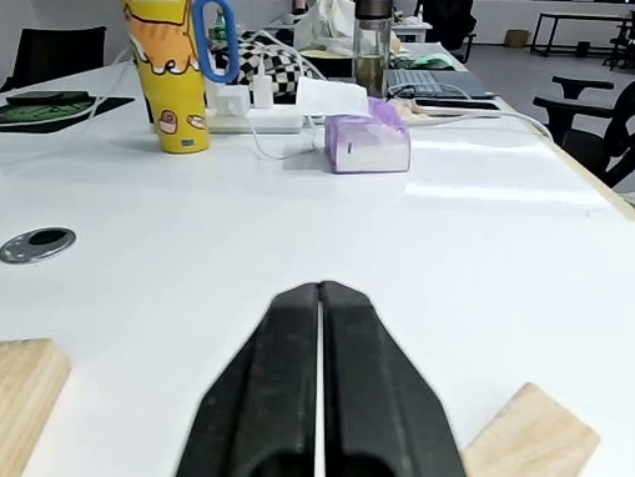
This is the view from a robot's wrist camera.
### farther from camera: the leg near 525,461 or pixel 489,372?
Pixel 489,372.

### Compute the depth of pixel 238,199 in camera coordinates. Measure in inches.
Approx. 16.3 inches.

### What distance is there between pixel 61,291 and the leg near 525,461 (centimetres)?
Approx. 29.9 centimetres.

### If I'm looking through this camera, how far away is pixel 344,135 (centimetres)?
Approx. 46.8 centimetres.

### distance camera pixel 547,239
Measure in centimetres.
Approx. 34.1 centimetres.

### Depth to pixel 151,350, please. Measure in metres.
Approx. 0.217 metres.

